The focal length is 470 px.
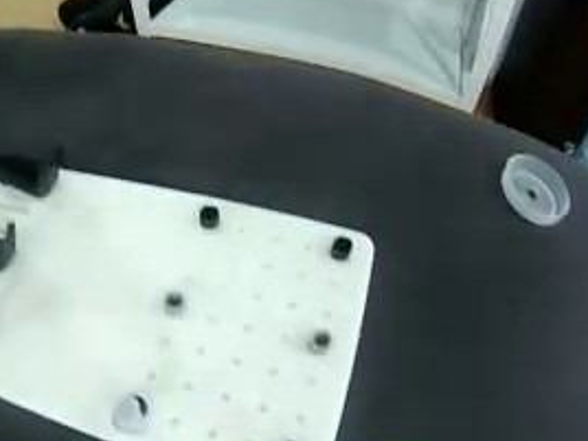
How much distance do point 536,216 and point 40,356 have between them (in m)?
0.353

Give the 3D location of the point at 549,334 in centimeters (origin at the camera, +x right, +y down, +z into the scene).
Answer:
(17.5, 6.6, 27.1)

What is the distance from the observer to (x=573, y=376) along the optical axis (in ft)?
0.839

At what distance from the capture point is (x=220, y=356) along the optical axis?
0.231 m

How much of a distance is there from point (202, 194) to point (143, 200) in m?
0.039

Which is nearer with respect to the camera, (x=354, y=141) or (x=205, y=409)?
(x=205, y=409)

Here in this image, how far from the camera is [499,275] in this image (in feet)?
0.959

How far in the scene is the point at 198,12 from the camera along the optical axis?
1583 mm

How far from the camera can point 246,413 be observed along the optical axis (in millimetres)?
215

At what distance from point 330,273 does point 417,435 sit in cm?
10.4

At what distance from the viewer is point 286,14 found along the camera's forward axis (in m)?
1.601

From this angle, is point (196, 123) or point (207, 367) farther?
point (196, 123)

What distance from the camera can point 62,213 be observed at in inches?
10.81

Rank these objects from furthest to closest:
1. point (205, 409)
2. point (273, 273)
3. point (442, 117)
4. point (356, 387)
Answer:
point (442, 117) → point (273, 273) → point (356, 387) → point (205, 409)

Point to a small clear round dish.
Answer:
(534, 189)

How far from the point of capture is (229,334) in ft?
0.784

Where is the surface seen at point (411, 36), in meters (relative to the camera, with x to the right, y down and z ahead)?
(0.454, -0.689, 1.596)

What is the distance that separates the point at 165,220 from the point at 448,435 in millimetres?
209
